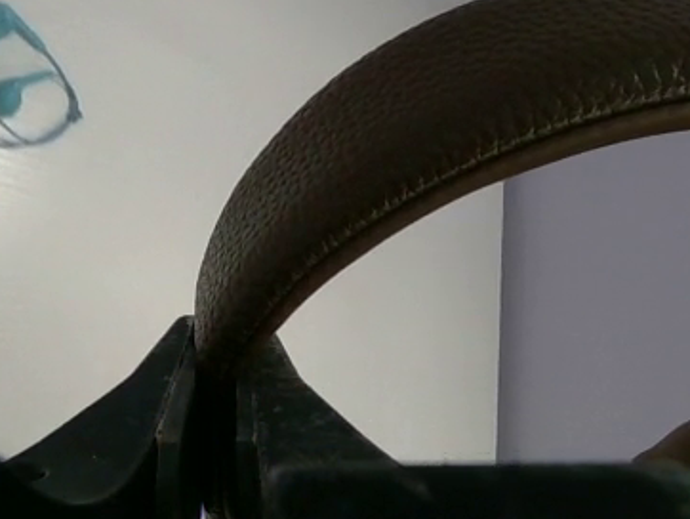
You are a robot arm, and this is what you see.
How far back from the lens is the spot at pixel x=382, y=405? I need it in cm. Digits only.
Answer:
62.6
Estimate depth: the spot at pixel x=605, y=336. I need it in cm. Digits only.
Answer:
80.3
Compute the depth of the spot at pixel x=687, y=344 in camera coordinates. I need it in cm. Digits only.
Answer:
76.3
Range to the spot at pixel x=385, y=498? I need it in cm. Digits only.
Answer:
3.4
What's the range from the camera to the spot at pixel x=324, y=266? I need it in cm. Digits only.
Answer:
10.4
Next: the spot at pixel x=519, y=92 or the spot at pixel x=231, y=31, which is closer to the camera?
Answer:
spot at pixel x=519, y=92
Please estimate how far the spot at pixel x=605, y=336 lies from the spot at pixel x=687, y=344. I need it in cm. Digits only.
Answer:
7.5
